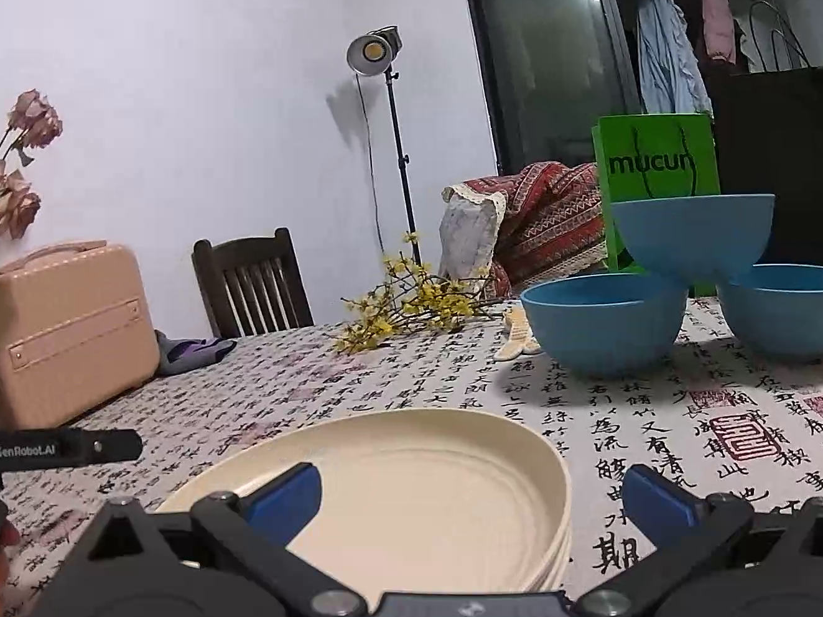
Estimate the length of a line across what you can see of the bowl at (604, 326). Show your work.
Physical size ~ 12.3 cm
Edge pixels: (530, 325), (681, 325)
Size in pixels = 681 - 530 = 151 px
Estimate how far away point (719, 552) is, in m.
0.068
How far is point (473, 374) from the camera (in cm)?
44.3
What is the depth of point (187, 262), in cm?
93.2
